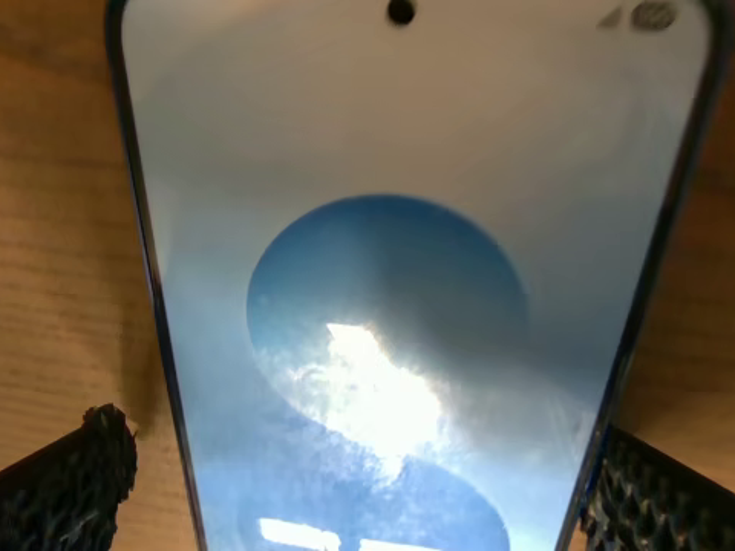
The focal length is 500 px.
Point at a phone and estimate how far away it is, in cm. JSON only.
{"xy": [414, 158], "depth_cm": 6.8}
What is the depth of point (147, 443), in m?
0.105
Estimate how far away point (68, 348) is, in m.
0.096
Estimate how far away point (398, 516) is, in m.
0.094
